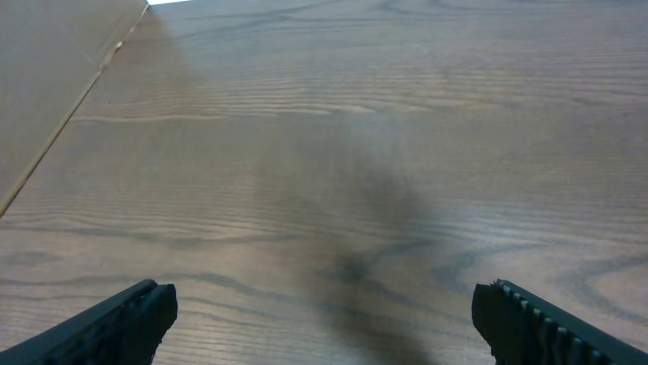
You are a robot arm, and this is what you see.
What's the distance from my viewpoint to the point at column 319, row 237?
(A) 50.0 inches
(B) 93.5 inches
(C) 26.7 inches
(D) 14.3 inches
(D)
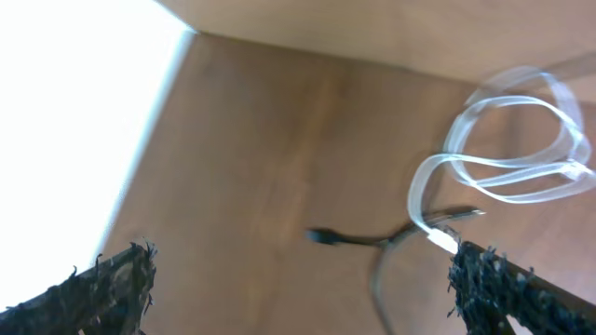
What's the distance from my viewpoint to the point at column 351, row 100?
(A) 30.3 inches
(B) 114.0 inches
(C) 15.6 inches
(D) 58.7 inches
(C)
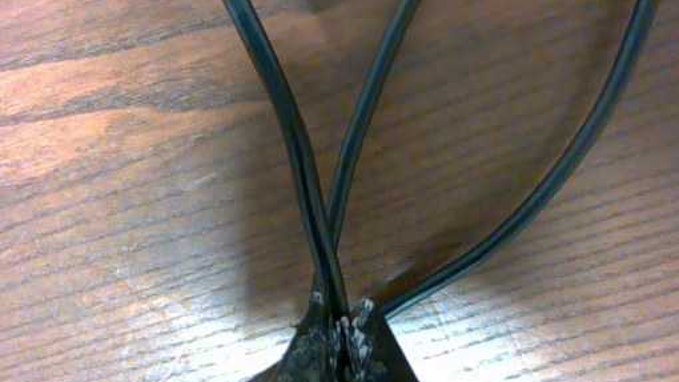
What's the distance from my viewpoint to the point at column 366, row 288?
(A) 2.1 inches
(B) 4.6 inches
(B)
